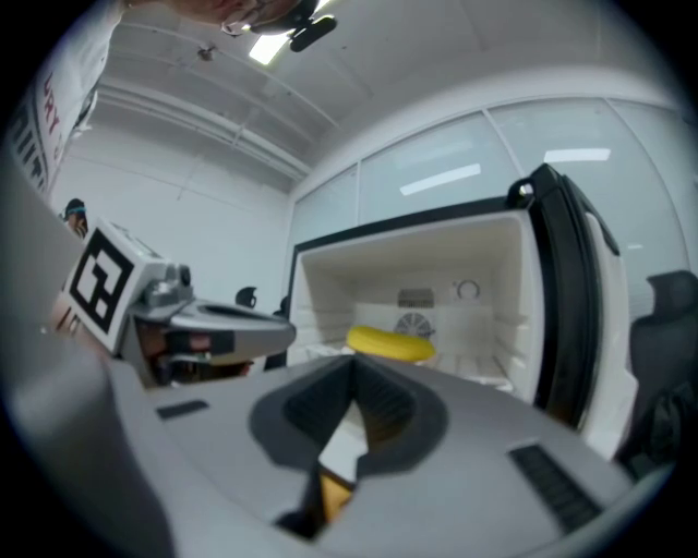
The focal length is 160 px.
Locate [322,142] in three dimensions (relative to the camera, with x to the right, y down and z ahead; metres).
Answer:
(-0.405, -1.814, 1.871)

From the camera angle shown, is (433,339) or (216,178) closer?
(433,339)

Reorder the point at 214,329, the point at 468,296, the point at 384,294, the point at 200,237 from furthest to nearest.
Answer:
the point at 200,237 → the point at 384,294 → the point at 468,296 → the point at 214,329

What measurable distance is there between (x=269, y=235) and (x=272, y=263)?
0.355m

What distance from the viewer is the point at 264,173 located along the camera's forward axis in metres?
1.948

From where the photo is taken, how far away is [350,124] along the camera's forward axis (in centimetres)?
152.3

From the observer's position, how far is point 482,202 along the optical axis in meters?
0.144

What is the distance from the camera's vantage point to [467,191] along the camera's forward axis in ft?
2.265

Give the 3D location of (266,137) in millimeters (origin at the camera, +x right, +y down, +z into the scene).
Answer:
(-1192, -1918, 1749)

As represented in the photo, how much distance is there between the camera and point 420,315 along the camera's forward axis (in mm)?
350

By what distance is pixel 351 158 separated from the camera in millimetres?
1356

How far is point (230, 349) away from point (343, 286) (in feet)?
1.088

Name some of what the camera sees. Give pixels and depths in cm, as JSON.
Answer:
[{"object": "corn", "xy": [390, 344], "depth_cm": 24.4}]

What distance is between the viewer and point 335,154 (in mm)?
1573

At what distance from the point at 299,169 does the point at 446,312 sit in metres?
2.280

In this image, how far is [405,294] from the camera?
383mm

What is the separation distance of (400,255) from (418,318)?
0.556 ft

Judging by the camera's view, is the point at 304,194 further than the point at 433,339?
Yes
